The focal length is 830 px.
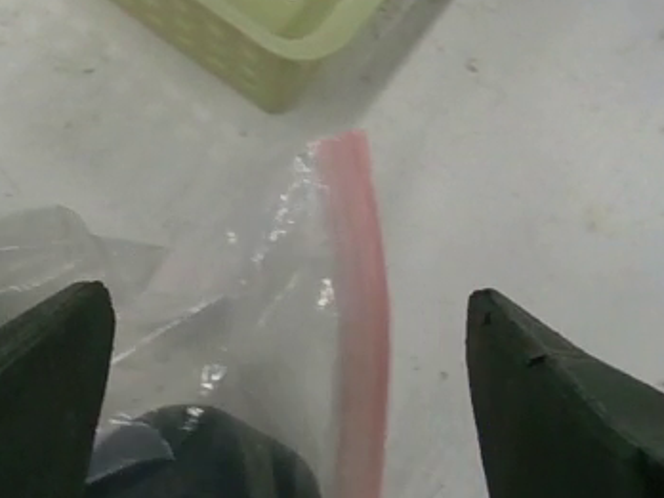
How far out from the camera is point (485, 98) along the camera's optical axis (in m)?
0.345

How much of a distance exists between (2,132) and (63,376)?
0.224 m

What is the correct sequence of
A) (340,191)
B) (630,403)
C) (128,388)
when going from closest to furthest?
(630,403) < (128,388) < (340,191)

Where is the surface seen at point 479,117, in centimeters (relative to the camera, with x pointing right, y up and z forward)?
(6.1, 5.5, 34.3)

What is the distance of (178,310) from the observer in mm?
314

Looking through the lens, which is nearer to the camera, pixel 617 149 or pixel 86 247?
pixel 86 247

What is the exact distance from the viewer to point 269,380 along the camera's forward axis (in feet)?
1.030

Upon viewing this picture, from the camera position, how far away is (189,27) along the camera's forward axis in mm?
292

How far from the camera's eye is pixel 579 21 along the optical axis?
35.7 cm

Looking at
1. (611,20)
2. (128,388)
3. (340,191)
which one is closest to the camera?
(128,388)

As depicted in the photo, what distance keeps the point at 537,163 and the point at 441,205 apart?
0.149ft

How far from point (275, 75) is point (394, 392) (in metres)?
0.128

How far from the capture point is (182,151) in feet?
1.063

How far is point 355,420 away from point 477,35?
6.61 inches

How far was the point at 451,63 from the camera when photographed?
34.5 centimetres

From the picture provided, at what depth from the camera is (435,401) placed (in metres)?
0.321

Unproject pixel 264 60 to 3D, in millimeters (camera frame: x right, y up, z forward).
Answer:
(-22, 62, 270)

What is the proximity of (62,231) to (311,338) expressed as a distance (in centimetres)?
10.4

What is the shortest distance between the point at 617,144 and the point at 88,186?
0.218m

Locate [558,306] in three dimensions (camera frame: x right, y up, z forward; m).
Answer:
(0.090, -0.023, 0.334)

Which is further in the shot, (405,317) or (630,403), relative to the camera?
(405,317)

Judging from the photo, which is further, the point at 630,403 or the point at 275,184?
the point at 275,184

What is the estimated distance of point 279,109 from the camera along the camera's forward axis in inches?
12.71
